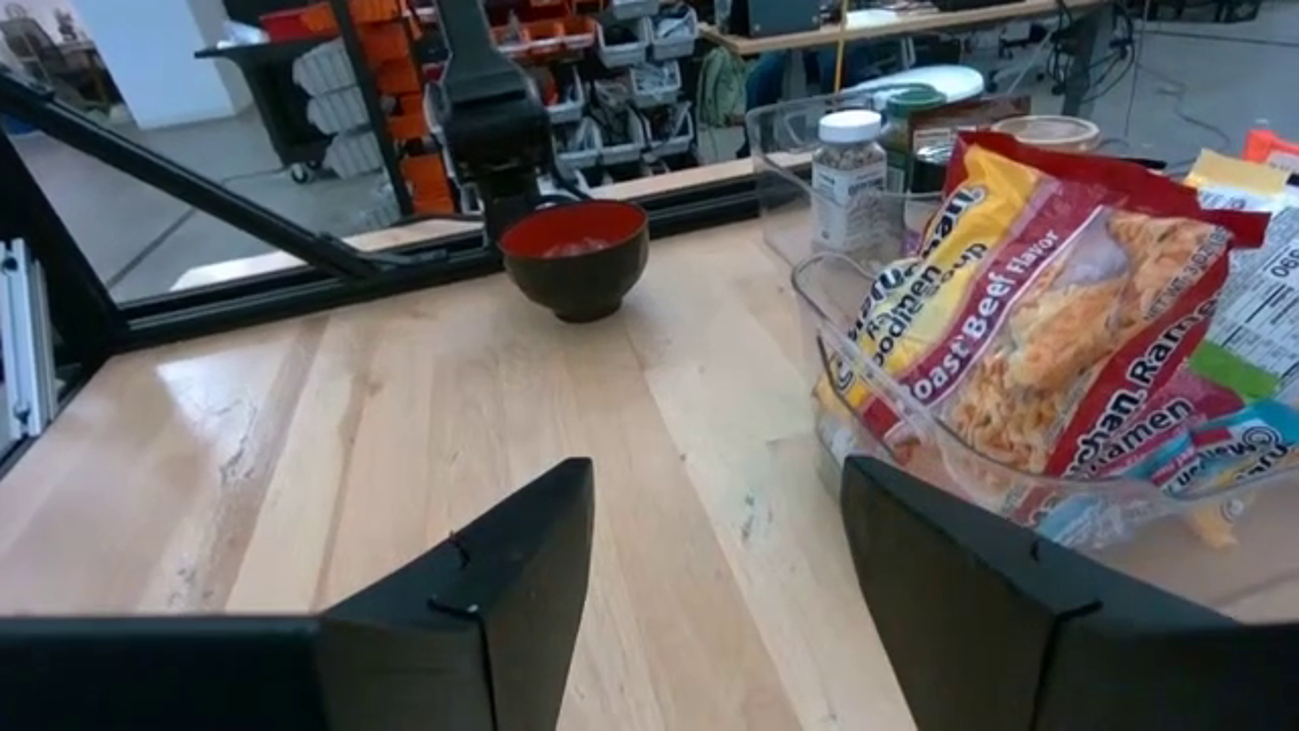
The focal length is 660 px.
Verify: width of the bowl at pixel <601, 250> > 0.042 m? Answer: Yes.
